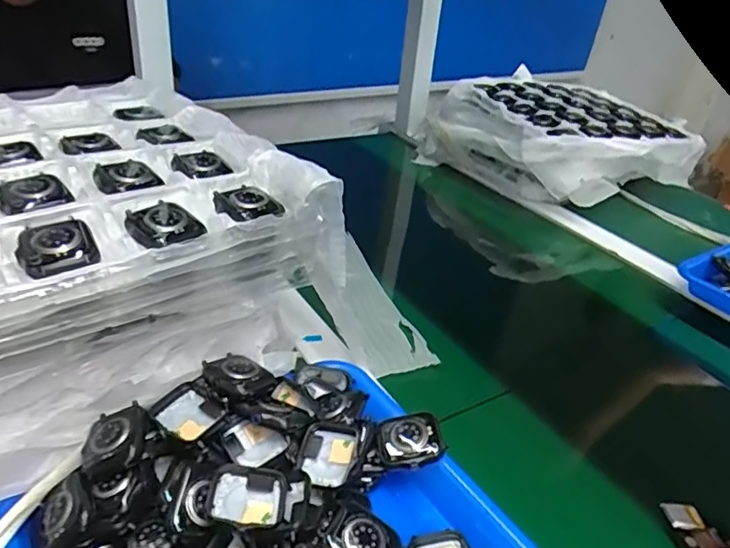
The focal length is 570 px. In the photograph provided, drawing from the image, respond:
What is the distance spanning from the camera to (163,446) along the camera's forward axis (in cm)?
35.2

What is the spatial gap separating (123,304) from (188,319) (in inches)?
1.97

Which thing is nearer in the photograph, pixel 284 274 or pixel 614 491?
pixel 284 274

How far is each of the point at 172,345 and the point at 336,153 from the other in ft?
2.368

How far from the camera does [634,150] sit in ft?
2.508

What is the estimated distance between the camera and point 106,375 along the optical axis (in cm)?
35.8

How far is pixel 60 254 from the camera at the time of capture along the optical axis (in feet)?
1.018

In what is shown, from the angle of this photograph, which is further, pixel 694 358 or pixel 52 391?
pixel 694 358

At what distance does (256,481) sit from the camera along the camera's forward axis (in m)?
0.340

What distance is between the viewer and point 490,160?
0.881 m

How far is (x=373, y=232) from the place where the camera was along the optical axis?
3.579 ft

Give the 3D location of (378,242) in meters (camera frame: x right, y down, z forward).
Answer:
(0.027, -0.061, 1.097)

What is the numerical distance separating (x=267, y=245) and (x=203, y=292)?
1.97 inches

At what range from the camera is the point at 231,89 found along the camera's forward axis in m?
1.535

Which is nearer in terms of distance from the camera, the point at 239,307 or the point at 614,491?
the point at 239,307

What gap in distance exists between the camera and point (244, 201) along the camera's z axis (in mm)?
377

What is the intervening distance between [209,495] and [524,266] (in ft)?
2.003

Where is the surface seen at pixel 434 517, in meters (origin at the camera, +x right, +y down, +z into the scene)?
(0.047, 0.163, 0.383)

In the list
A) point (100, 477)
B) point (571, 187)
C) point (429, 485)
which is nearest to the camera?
point (100, 477)

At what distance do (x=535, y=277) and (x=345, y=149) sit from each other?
0.420m

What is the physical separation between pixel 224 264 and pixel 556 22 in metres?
1.656

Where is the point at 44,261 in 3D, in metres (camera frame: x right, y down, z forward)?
(-0.172, -0.007, 0.308)

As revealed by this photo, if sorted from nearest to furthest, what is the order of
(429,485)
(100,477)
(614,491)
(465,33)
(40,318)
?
(40,318) → (100,477) → (429,485) → (614,491) → (465,33)
